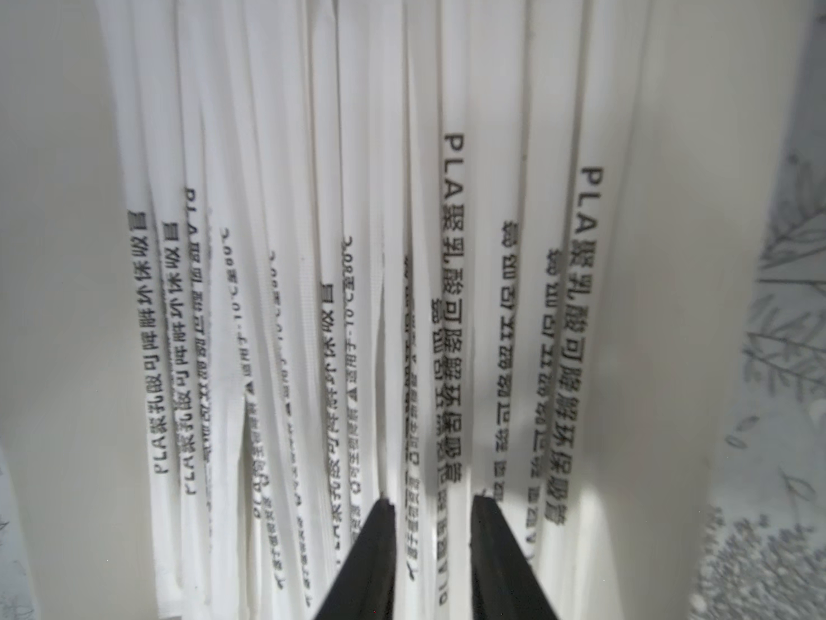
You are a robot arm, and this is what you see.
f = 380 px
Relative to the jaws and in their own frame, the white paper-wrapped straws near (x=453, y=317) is 0 centimeters right, 4 centimeters up and 3 centimeters forward.
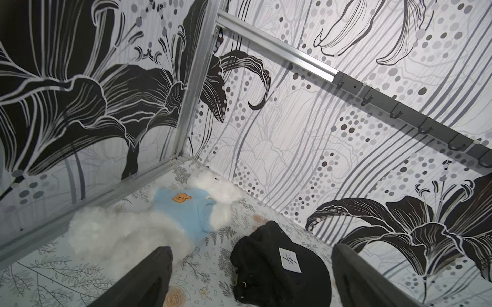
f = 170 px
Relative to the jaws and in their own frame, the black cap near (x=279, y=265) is 6 centimeters right, 24 centimeters down and 14 centimeters forward.
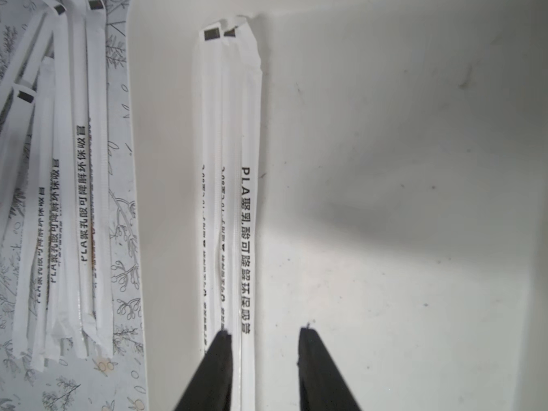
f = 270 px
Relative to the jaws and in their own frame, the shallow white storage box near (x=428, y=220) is 8 centimeters right, 2 centimeters up and 5 centimeters forward.
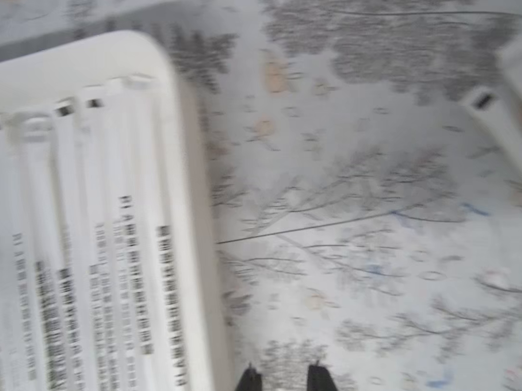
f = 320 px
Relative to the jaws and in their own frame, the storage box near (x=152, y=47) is 6 centimeters left, 8 centimeters up and 10 centimeters forward.
